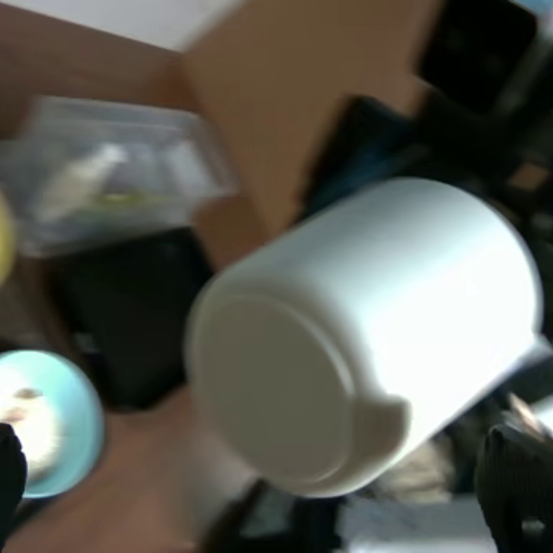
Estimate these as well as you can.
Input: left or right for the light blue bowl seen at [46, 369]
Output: left
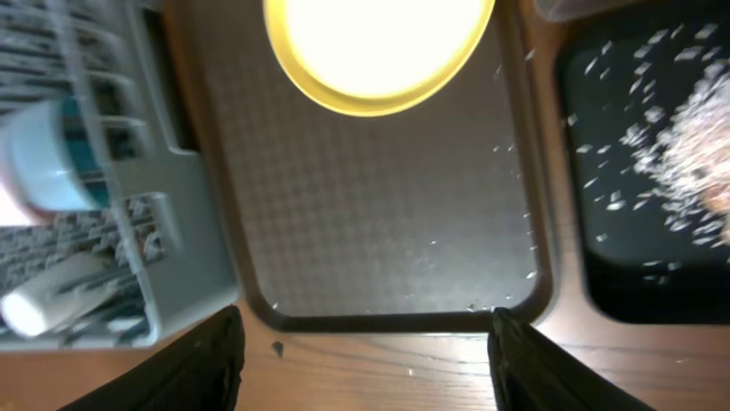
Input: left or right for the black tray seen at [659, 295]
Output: right
